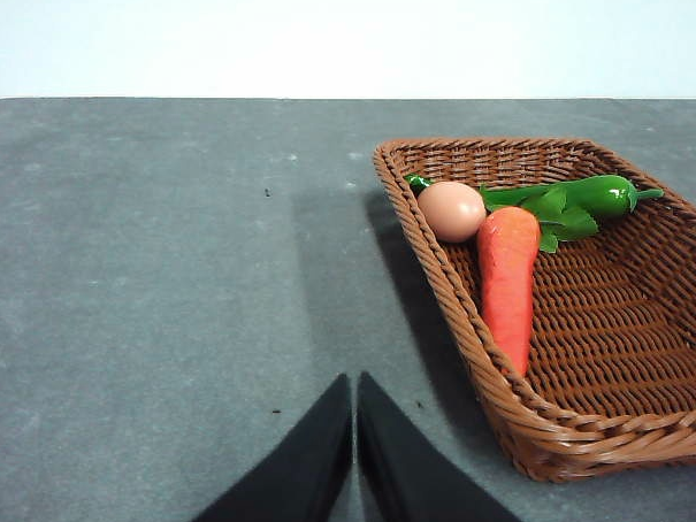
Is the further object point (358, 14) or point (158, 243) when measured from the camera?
point (358, 14)

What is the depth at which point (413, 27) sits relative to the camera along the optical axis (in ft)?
2.22

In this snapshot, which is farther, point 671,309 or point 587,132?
point 587,132

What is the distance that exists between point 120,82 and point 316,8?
25.9 cm

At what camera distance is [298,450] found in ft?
0.28

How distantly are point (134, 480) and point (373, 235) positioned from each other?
24.4cm

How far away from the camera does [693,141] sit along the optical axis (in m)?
0.63

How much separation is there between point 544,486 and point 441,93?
605mm

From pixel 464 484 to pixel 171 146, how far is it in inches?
20.73

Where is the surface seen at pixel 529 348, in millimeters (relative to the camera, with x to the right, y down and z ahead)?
(101, 49, 290)

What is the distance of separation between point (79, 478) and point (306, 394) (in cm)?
10.6

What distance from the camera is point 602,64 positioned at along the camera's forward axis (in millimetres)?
751

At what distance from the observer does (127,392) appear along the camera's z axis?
26.8 cm

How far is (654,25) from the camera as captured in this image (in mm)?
729

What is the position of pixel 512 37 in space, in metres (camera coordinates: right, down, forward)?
(0.222, -0.302, 0.706)

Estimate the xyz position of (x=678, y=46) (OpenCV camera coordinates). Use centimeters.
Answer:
(47.9, -31.2, 75.3)

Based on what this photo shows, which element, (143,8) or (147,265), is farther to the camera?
(143,8)

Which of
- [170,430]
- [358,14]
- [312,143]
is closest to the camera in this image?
[170,430]

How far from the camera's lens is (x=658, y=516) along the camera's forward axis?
22.3 cm

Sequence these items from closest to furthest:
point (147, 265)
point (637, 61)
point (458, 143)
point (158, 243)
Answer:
point (147, 265) → point (158, 243) → point (458, 143) → point (637, 61)

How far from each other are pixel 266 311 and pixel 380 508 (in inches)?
9.50

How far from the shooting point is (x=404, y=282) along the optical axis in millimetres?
360

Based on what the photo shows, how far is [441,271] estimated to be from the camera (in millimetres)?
260
